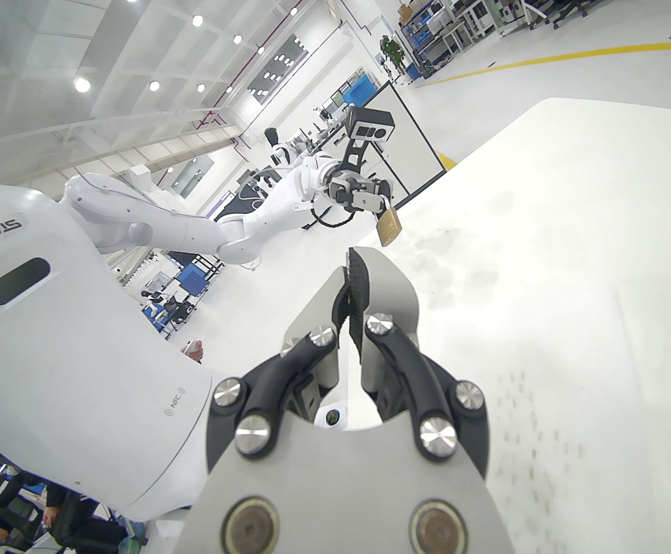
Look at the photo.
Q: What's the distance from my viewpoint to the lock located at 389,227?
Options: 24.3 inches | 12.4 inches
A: 12.4 inches
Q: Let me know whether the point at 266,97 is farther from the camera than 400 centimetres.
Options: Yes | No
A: Yes
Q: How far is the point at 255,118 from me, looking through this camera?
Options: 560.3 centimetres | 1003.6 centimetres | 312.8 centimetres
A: 560.3 centimetres
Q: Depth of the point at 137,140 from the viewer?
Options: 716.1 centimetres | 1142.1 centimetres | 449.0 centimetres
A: 449.0 centimetres
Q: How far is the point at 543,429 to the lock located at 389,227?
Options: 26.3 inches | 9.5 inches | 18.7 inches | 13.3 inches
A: 9.5 inches
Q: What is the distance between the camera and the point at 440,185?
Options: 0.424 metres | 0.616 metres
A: 0.616 metres
